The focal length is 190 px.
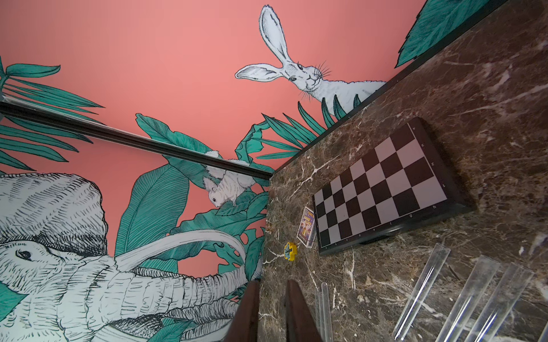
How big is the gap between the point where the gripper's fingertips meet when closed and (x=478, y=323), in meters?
0.282

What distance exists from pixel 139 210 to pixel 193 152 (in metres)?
0.287

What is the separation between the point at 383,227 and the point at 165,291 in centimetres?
71.6

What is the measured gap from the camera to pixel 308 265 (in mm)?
514

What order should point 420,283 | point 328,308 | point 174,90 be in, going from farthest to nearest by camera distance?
point 174,90, point 328,308, point 420,283

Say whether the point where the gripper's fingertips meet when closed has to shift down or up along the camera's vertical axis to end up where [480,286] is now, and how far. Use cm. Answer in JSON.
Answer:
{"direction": "down", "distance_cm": 6.6}

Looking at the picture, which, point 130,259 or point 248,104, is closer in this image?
point 248,104

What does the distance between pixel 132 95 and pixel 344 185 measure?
632 millimetres

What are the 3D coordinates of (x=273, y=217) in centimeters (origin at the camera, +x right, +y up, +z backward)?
(0.8, -15.9, -78.5)

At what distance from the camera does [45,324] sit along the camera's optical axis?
20.76 inches

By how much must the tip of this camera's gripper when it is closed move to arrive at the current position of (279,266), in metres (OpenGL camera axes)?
(0.027, -0.241, -0.562)

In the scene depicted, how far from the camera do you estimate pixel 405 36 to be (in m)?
0.344

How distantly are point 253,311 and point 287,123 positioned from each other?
567 millimetres

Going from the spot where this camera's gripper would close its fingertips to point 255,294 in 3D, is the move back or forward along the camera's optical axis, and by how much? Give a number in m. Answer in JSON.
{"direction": "back", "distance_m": 0.017}

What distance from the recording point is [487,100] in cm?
24.7

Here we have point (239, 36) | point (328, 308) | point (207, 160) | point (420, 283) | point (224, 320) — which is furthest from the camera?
point (207, 160)

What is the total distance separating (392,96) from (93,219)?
3.006 feet

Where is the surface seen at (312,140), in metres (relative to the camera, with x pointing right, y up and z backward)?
(0.144, 0.115, -0.669)

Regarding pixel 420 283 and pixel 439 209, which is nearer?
pixel 439 209

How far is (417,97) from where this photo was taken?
33.2cm

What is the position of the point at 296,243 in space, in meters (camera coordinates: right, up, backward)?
(0.077, -0.193, -0.589)

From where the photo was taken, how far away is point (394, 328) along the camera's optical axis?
291 mm

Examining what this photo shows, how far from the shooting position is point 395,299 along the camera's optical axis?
0.983 feet

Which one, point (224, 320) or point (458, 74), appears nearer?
point (458, 74)

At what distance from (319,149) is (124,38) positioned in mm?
530

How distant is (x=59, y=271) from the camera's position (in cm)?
56.9

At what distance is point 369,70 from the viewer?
1.344ft
